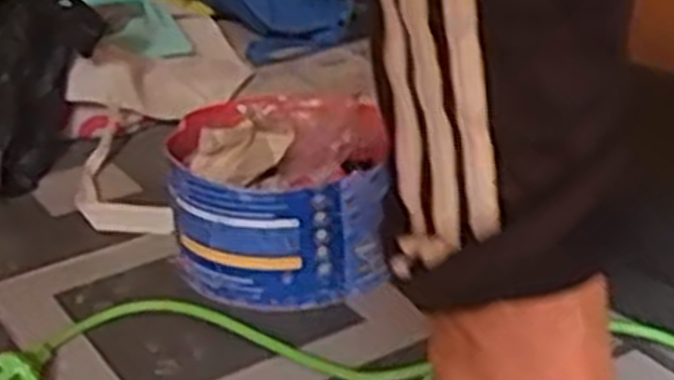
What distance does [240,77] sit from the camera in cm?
122.7

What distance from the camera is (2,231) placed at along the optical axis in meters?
0.944

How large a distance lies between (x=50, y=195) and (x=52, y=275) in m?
0.146

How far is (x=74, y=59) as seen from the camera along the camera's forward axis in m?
1.057

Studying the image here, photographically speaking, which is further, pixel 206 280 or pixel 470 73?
pixel 206 280

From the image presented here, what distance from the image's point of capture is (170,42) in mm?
1233

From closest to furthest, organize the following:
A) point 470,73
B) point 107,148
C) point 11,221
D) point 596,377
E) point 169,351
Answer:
point 470,73
point 596,377
point 169,351
point 11,221
point 107,148

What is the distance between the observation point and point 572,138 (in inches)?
13.19

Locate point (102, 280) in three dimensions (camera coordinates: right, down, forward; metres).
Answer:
(-0.184, 0.071, 0.879)

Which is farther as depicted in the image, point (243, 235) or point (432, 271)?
point (243, 235)

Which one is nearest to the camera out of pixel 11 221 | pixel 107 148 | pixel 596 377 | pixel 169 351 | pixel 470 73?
pixel 470 73

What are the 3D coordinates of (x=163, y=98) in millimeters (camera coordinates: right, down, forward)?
(-178, -94, 1141)

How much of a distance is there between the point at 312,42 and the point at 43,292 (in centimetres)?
56.7

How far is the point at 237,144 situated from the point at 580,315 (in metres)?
0.495

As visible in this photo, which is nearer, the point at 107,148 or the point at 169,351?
the point at 169,351

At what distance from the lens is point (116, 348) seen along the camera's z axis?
0.784 metres

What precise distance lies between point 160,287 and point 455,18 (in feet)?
1.912

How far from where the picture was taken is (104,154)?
106.6 cm

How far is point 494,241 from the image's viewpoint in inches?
13.10

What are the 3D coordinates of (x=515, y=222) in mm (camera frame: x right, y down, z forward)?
(52, 10, 331)

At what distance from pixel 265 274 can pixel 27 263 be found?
0.728ft

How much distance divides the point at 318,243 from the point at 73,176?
342mm

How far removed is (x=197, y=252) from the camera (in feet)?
2.714
